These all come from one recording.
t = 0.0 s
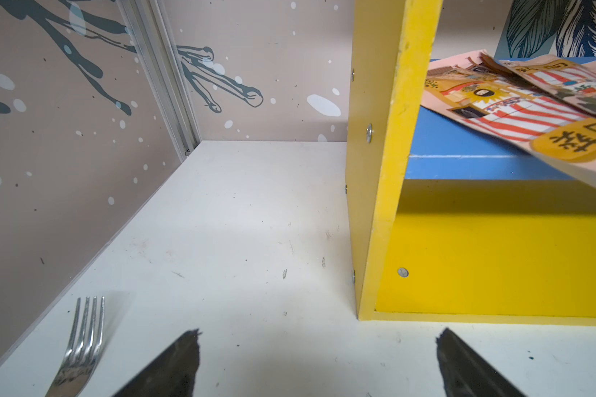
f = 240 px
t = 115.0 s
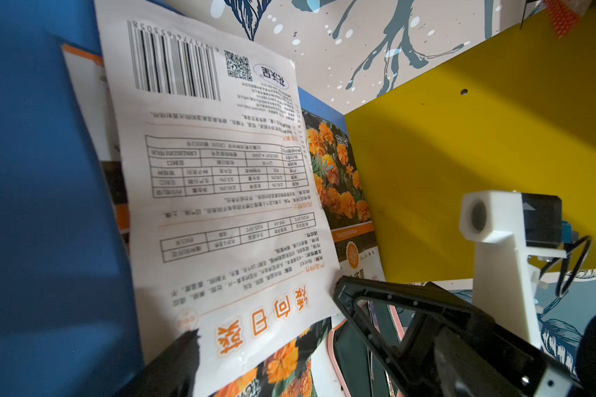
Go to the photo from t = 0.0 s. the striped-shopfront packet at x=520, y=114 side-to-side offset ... right by 110 millimetres
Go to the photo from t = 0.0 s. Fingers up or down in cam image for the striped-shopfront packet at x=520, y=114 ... up
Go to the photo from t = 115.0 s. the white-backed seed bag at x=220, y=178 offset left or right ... left by 52 millimetres
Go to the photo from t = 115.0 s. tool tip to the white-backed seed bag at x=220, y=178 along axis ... 58 millimetres
